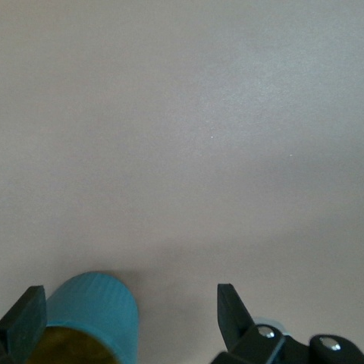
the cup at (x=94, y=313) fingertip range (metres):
0.042
